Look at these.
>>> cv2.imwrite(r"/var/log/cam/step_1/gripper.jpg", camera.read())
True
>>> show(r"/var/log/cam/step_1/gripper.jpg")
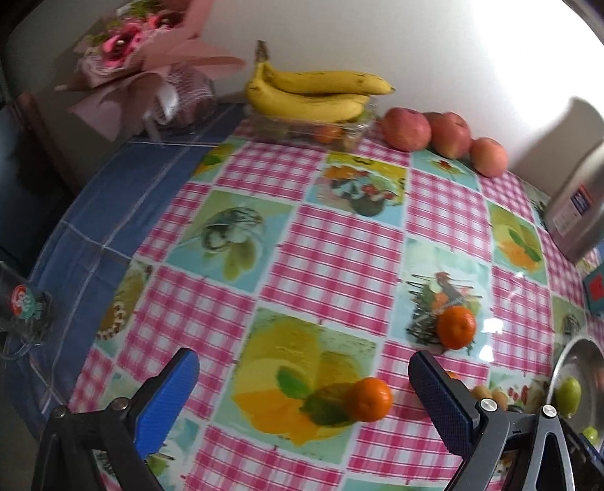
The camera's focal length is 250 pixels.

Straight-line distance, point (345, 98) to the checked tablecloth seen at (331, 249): 23.2cm.
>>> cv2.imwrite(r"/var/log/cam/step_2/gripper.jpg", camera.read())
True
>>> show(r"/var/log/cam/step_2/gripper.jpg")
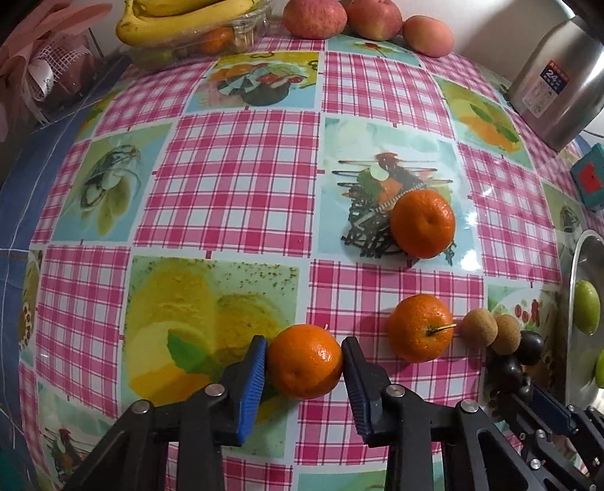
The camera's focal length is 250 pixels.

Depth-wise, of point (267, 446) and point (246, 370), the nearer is point (246, 370).
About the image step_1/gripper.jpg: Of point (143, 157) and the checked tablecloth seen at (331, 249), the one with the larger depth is point (143, 157).
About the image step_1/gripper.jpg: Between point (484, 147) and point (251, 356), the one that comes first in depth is point (251, 356).
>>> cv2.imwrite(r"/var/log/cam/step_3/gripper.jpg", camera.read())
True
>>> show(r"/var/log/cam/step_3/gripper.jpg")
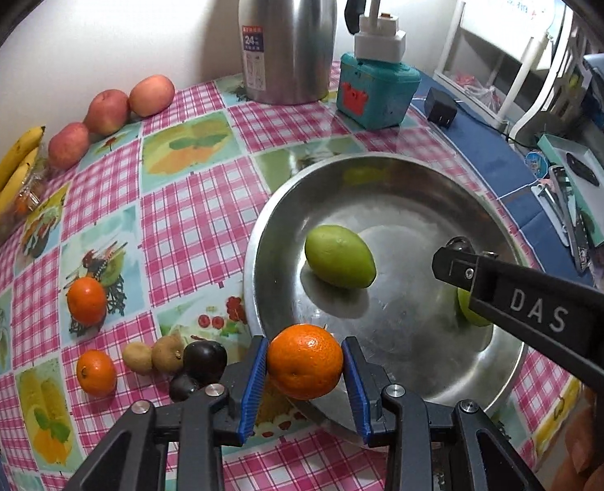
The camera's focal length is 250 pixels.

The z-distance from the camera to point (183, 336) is 15.9cm.
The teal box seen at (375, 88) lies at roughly 22.7cm from the camera.
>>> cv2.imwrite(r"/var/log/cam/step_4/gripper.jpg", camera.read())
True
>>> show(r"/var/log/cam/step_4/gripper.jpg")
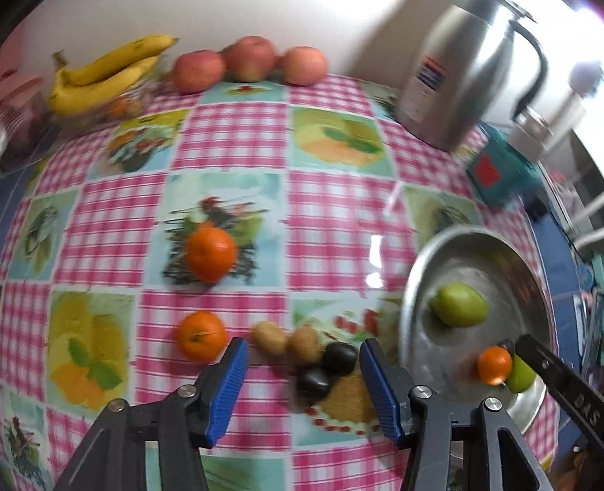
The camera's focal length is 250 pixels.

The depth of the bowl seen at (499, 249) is 21.6cm.
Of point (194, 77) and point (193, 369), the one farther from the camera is point (194, 77).
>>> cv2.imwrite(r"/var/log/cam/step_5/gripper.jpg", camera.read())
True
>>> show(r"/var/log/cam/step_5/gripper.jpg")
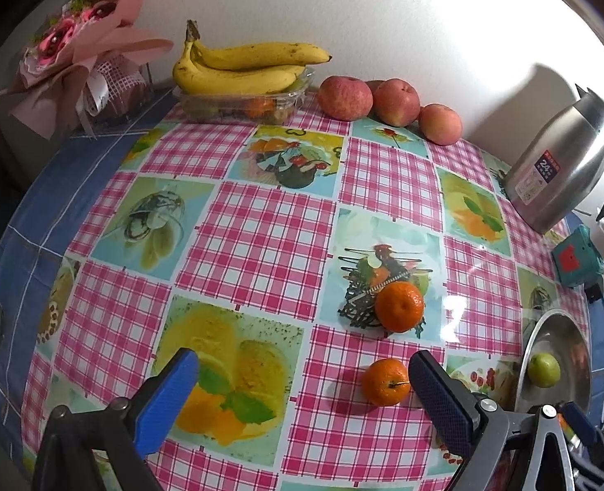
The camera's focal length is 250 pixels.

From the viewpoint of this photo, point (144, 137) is 29.9cm away.
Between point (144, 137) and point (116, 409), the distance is 37.1cm.
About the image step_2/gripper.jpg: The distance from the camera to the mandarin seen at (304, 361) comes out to 9.5cm.
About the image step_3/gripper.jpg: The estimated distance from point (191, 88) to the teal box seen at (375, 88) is 30.2cm.
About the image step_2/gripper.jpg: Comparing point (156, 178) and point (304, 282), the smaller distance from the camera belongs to point (304, 282).
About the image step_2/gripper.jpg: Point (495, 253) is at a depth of 15.0cm.
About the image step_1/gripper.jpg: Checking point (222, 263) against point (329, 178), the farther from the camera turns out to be point (329, 178).
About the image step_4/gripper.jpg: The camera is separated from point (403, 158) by 27.9cm.
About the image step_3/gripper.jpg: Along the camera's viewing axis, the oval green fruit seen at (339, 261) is 15.9cm out.
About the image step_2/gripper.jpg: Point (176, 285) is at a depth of 13.9cm.
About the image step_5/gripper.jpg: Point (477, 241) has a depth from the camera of 24.8cm.
